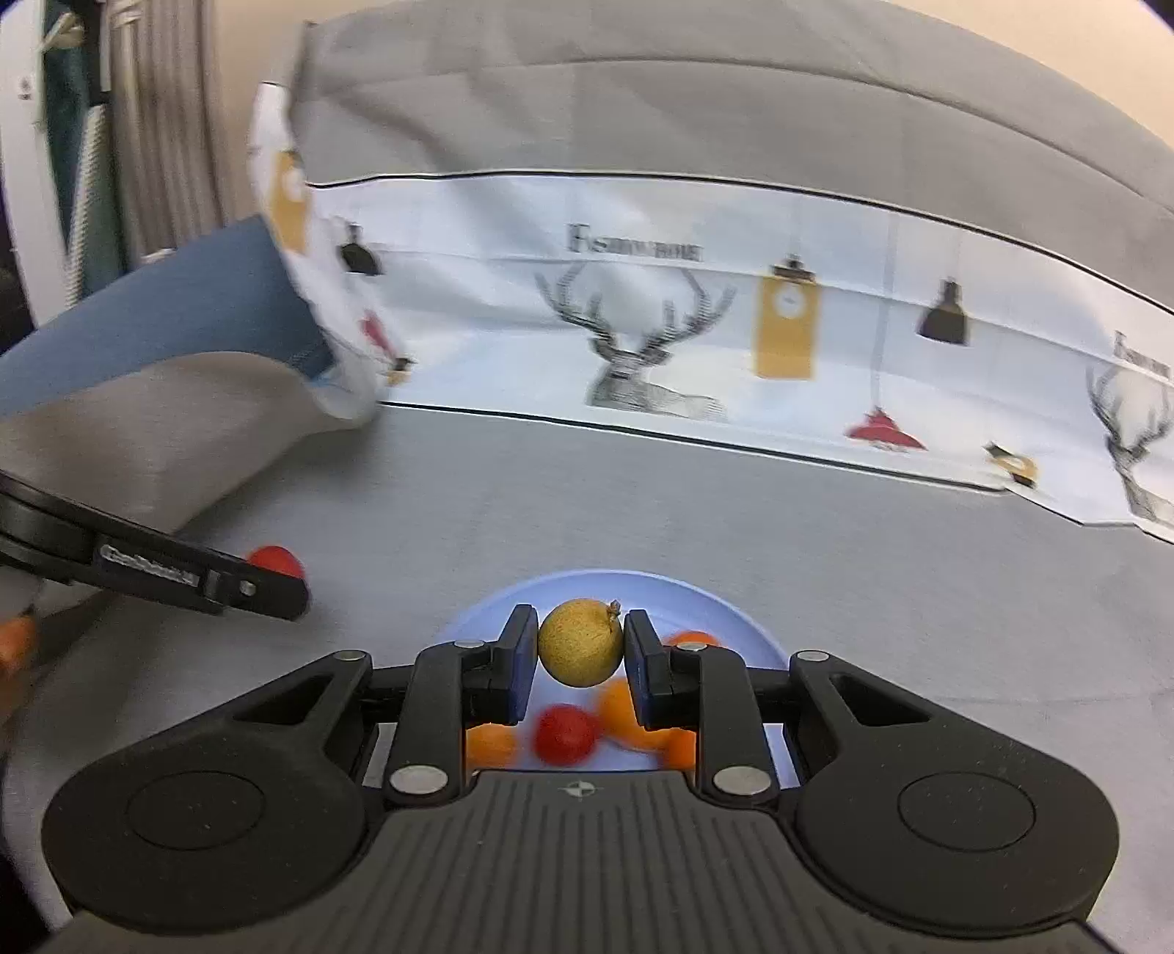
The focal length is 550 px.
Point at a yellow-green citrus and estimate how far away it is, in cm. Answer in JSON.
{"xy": [580, 641], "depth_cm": 12.6}
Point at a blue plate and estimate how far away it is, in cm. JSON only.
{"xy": [588, 583], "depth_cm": 30.4}
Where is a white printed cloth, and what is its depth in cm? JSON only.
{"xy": [734, 331], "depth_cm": 51.0}
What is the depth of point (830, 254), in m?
0.449
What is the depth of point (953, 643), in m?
0.280
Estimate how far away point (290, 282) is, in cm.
43.4
